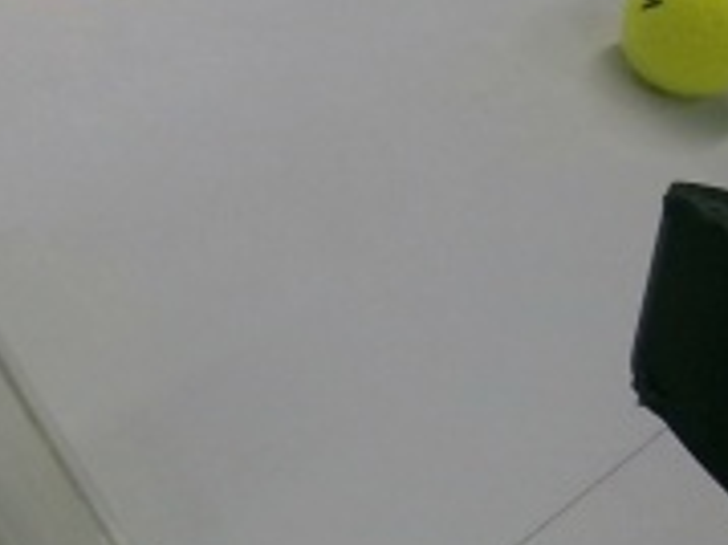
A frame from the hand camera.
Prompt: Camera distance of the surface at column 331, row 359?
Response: 10.5 in.

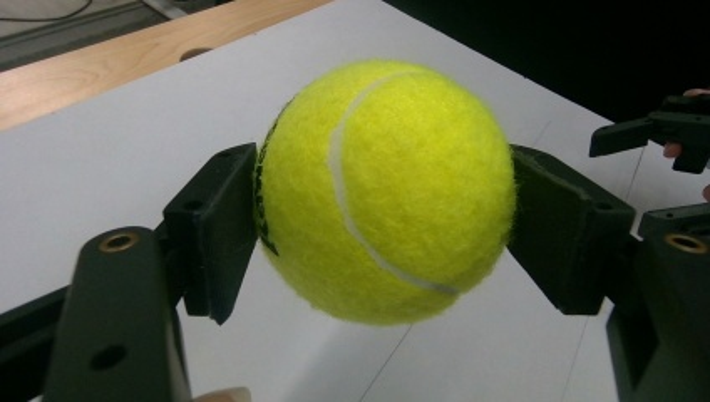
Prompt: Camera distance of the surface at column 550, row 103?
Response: 16.3 in.

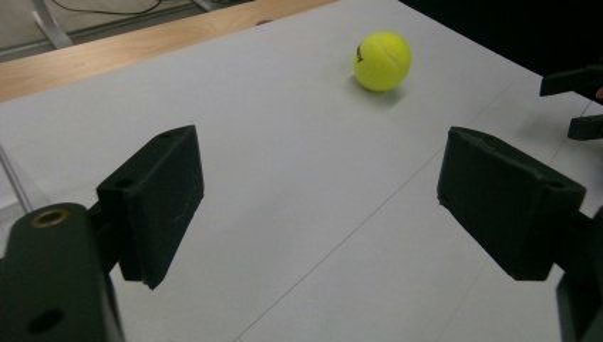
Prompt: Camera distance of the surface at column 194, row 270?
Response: 8.4 in.

